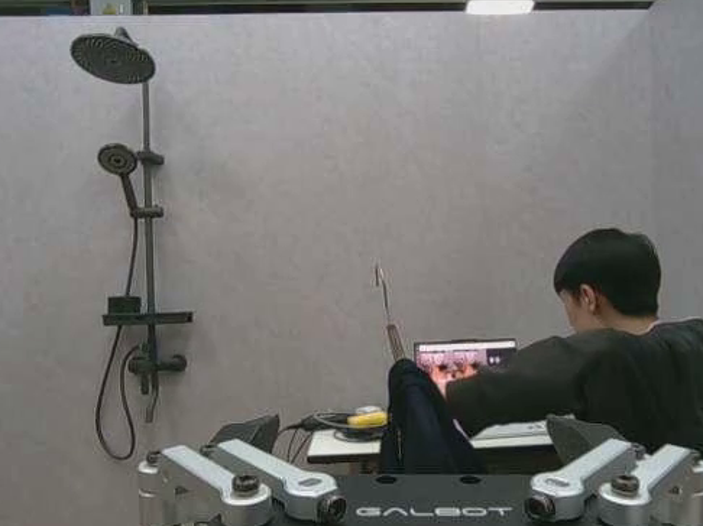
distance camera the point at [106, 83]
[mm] 1720
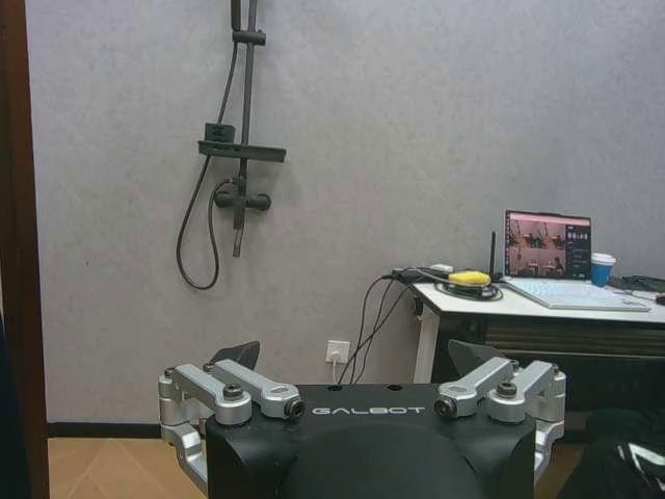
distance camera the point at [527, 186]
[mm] 1329
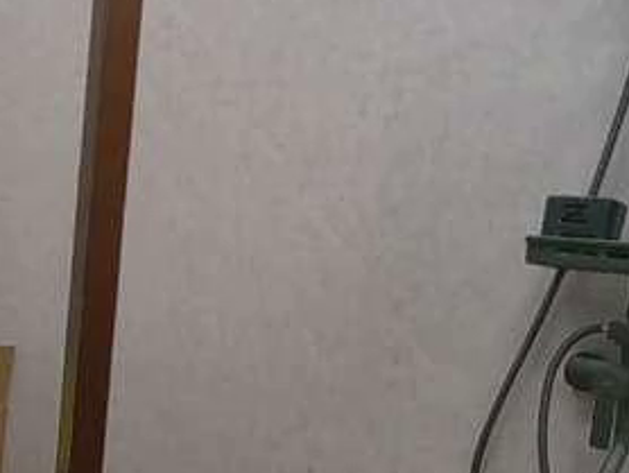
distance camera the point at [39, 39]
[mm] 1735
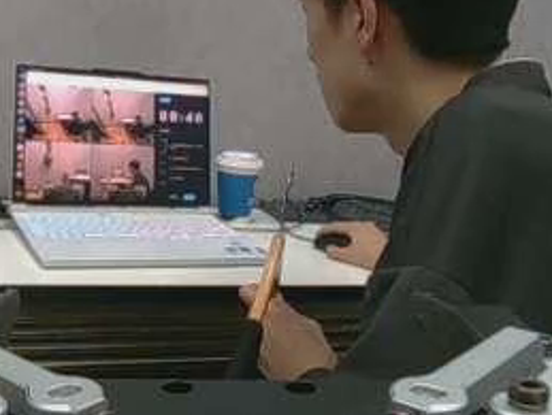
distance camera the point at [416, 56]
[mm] 650
